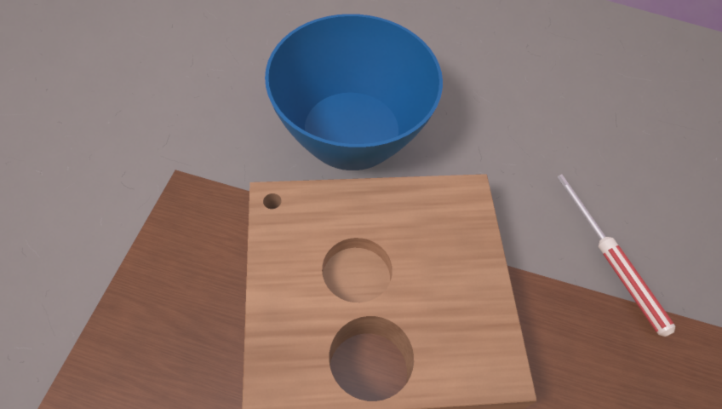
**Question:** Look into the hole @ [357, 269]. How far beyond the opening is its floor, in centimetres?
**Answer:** Approximately 1.5 cm

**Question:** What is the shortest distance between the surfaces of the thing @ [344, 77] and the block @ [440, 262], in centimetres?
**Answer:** Approximately 1.4 cm

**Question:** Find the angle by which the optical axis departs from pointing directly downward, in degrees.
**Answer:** Approximately 31 degrees

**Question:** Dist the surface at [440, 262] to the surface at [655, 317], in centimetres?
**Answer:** Approximately 15.6 cm

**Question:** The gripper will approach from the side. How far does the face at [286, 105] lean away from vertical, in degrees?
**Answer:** Approximately 22 degrees

